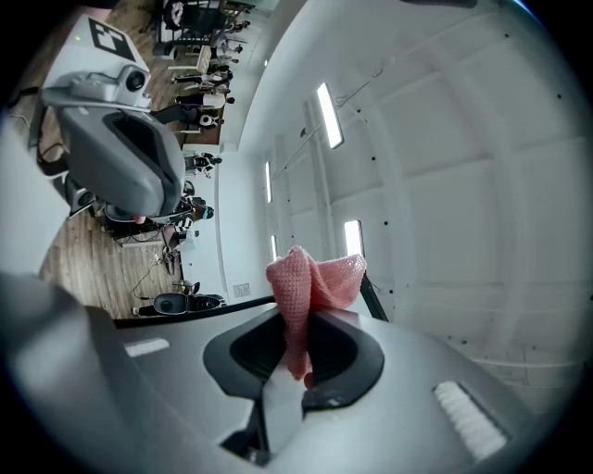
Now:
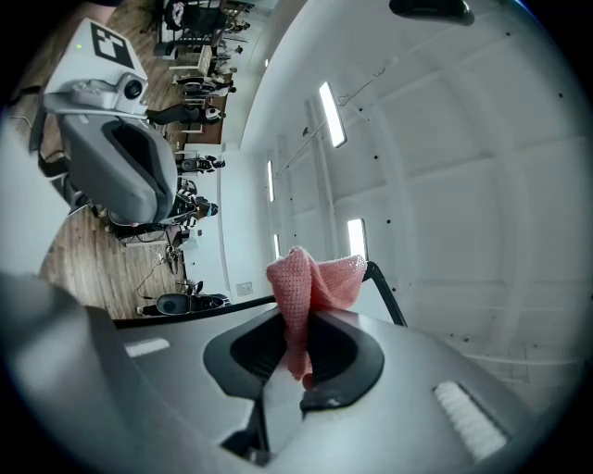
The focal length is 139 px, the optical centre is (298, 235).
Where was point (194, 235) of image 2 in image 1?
[191, 236]
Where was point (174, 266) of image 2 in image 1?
[171, 266]
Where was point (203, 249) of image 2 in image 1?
[200, 250]
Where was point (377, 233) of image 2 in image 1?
[374, 235]
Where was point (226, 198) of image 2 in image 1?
[224, 199]
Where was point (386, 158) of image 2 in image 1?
[384, 159]
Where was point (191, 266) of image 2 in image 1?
[188, 267]
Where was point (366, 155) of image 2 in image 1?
[363, 156]
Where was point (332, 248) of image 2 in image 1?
[329, 249]
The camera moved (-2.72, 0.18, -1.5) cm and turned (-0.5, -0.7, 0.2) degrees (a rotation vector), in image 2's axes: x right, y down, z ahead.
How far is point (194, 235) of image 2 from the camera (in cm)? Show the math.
Match in image 1: (191, 236)
Lens distortion: too large to triangulate
Estimated depth ~ 314.2 cm
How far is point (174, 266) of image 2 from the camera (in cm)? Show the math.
Match in image 1: (171, 266)
Lens distortion: too large to triangulate
Estimated depth ~ 270.3 cm
